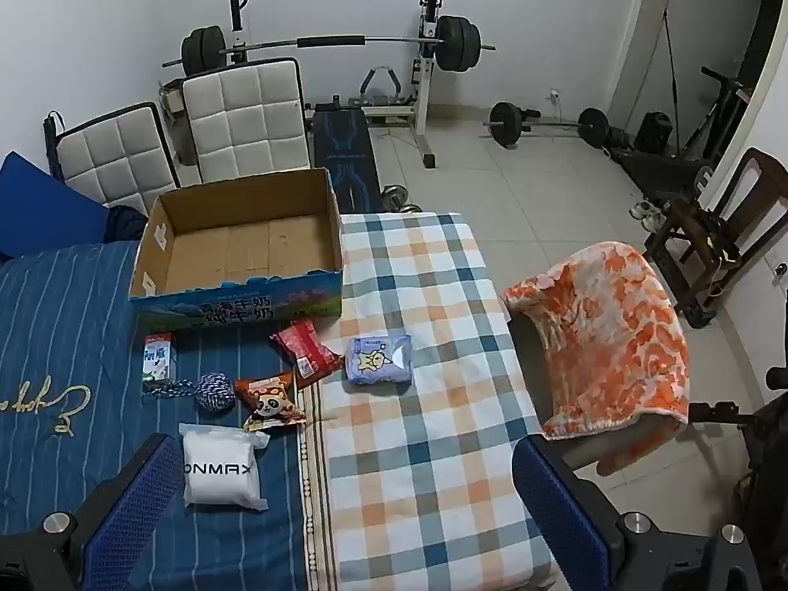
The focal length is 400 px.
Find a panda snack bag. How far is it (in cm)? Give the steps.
Location: (265, 396)
Edge pixels: (266, 378), (274, 427)
Size in the image = √((274 − 266)² + (427 − 378)²) = 50 px
Actual size ≈ 6.9 cm
Depth = focal length × actual size / size in the image = 400 × 6.9 / 50 = 55.2 cm
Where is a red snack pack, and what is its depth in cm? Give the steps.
Location: (315, 361)
Edge pixels: (292, 324), (323, 377)
Size in the image = √((323 − 292)² + (377 − 324)²) = 61 px
Actual size ≈ 9.3 cm
Depth = focal length × actual size / size in the image = 400 × 9.3 / 61 = 61.0 cm
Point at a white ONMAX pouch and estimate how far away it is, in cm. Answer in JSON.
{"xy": [219, 454], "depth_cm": 47.6}
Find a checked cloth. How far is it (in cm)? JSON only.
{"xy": [415, 512], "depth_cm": 47.1}
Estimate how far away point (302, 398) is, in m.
0.556
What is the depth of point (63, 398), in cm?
53.5
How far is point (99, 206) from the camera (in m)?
1.028
